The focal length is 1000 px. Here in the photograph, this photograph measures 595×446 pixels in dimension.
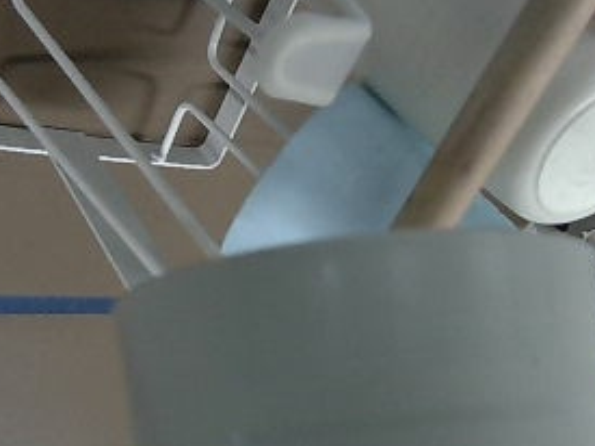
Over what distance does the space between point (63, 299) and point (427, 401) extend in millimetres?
352

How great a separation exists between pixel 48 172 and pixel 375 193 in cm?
16.0

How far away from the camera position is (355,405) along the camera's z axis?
0.109 m

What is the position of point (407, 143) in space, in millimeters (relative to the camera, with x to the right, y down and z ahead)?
(33, -24, 298)

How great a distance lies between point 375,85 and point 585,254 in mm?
189

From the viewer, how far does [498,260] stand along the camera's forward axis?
0.115 metres

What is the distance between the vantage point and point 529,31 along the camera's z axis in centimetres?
20.9

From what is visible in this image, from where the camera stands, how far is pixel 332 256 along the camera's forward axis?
11.0 cm

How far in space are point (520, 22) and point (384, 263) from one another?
117 mm

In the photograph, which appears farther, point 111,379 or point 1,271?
point 111,379

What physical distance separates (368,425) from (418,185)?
5.01 inches

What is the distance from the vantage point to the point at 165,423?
0.402 ft

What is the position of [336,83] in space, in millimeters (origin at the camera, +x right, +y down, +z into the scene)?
(8, -29, 208)

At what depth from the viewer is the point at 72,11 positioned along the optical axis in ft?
1.151

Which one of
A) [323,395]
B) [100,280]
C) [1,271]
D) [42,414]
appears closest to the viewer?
[323,395]

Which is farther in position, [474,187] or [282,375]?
[474,187]

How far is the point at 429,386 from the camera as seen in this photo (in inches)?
4.32

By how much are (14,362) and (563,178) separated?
27.9cm

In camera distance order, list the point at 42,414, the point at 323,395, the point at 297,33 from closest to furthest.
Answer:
the point at 323,395
the point at 297,33
the point at 42,414

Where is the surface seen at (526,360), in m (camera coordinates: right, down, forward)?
(0.026, 0.016, 0.115)

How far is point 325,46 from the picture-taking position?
0.198 metres

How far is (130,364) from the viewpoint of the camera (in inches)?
5.10

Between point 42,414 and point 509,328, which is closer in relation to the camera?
point 509,328
